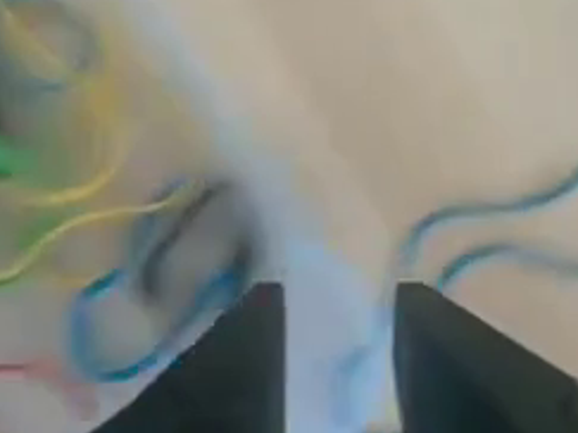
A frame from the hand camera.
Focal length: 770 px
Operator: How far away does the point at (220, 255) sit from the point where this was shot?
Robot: That's 0.244 m.
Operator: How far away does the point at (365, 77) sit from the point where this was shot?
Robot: That's 0.244 m.
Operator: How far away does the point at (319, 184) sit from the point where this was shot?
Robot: That's 0.247 m.
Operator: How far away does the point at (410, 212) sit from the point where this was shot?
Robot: That's 0.253 m.
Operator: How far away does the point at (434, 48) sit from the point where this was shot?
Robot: That's 0.246 m.
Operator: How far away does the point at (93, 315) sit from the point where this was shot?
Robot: That's 0.240 m.
